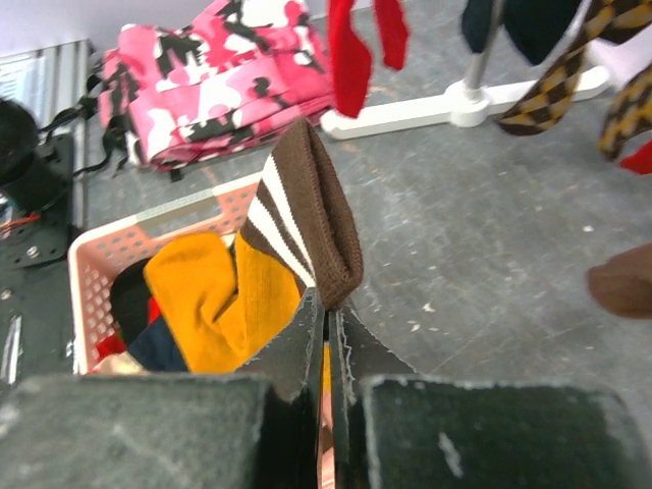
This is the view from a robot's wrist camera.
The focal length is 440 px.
What is the depth value of pixel (189, 63) (cm)? A rough figure will do. Approx. 62 cm
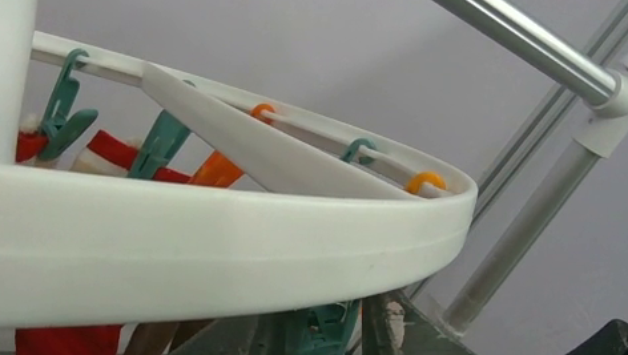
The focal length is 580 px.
What is the depth value of pixel (588, 153) (cm)? A rough figure will do. Approx. 34 cm
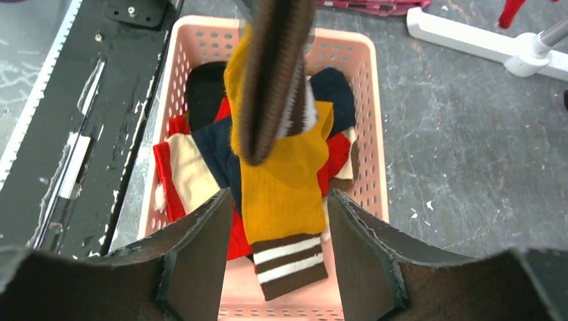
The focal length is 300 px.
What is the depth value of pixel (60, 159) (cm)? A rough figure will do. Approx. 33 cm
